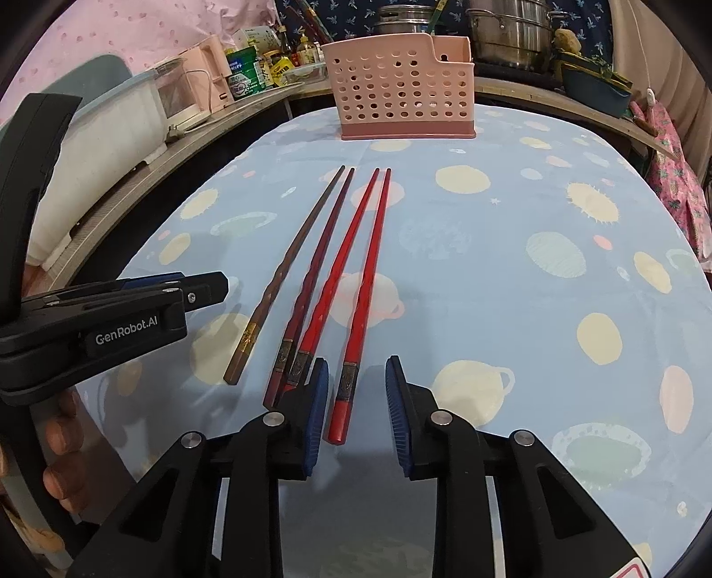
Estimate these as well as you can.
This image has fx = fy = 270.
The holder at (403, 91) lies at roughly 26 cm from the camera.
In camera coordinates, the spot at pixel (304, 244) has a depth of 20 cm.
The spot at pixel (359, 302) is at a depth of 16 cm.
Given the spot at pixel (197, 131) and the spot at pixel (503, 471), the farther one from the lens is the spot at pixel (197, 131).
The camera's distance to the spot at pixel (306, 197) is greater than its distance to the spot at pixel (308, 254) by 5 cm.
The spot at pixel (197, 131) and the holder at (403, 91) sit about 41 cm from each other.
The scene depth at the spot at pixel (236, 259) is 21 cm.
